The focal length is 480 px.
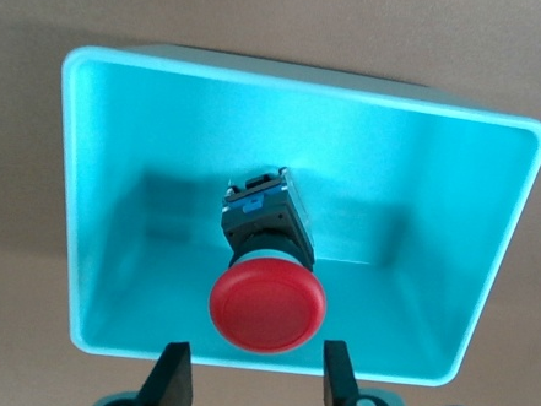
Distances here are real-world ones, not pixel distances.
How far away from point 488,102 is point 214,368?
201 millimetres

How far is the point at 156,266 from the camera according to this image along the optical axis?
21.9 cm

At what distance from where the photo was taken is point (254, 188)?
211 mm

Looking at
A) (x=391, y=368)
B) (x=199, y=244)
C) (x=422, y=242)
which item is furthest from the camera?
(x=199, y=244)

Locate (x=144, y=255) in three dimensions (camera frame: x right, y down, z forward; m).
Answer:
(-0.058, 0.024, 0.223)

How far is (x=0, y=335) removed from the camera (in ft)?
0.86

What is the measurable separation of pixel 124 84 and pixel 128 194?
0.158 ft

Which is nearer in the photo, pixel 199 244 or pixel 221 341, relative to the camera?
pixel 221 341

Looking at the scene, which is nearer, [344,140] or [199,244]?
[344,140]

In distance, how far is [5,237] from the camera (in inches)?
9.26

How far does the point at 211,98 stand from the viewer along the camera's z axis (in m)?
0.21

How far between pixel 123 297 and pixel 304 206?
91mm

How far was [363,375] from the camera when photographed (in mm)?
184

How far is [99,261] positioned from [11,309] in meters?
0.11

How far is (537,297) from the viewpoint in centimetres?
25.4

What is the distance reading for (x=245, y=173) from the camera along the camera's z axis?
221mm

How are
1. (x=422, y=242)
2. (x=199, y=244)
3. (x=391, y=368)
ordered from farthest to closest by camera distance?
1. (x=199, y=244)
2. (x=422, y=242)
3. (x=391, y=368)

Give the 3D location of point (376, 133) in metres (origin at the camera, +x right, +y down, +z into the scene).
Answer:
(0.048, -0.032, 0.212)

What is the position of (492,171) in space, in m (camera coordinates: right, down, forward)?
(0.078, -0.011, 0.164)

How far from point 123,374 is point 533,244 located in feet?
0.77

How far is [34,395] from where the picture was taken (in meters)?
0.28

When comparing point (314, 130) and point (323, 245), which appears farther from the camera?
point (323, 245)
